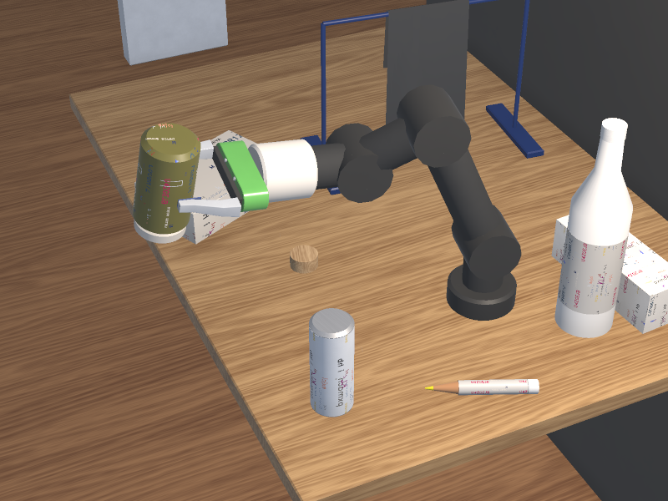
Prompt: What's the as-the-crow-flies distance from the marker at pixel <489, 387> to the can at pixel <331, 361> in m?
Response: 0.21

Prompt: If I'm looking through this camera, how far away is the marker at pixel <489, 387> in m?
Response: 1.47

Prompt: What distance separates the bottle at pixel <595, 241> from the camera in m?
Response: 1.48

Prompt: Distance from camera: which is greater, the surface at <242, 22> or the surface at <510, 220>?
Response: surface at <242, 22>

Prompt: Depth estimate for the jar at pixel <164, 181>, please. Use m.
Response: 1.36

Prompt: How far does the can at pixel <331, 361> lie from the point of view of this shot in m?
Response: 1.39

